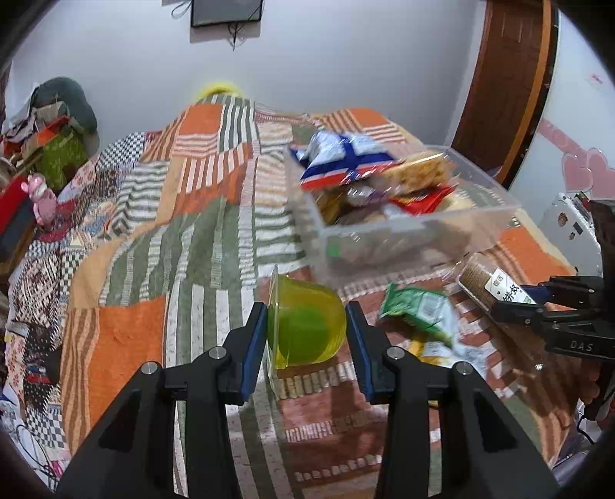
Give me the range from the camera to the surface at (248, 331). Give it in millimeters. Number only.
87

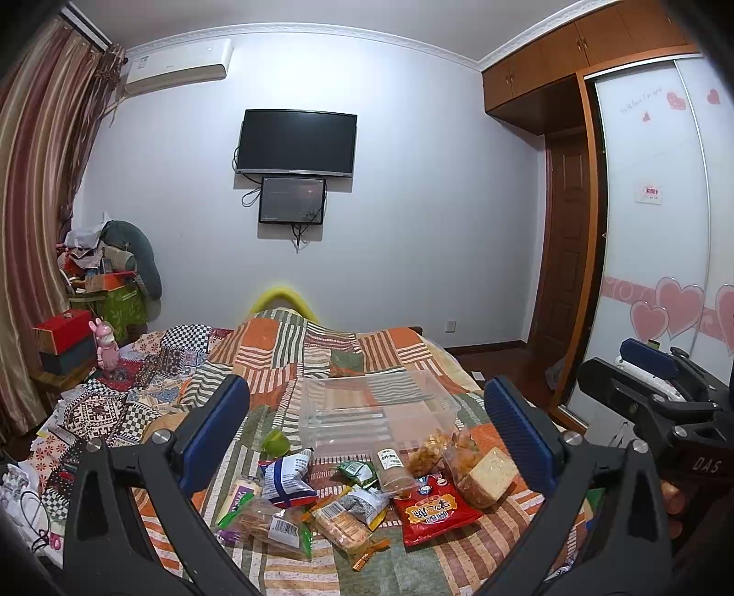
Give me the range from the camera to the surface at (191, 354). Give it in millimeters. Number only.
975

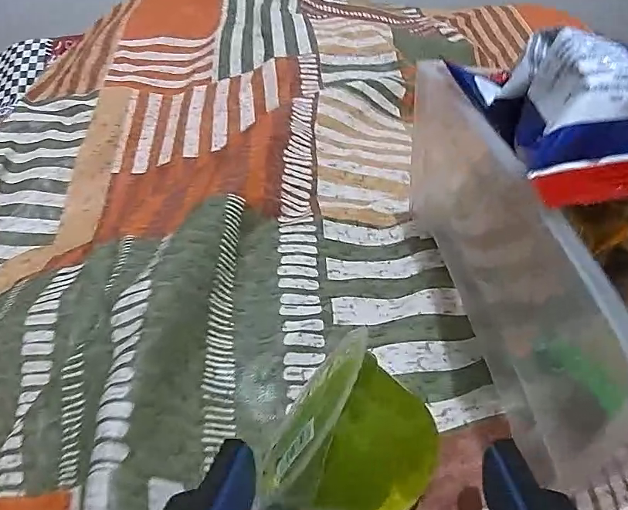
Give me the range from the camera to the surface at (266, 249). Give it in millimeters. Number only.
202

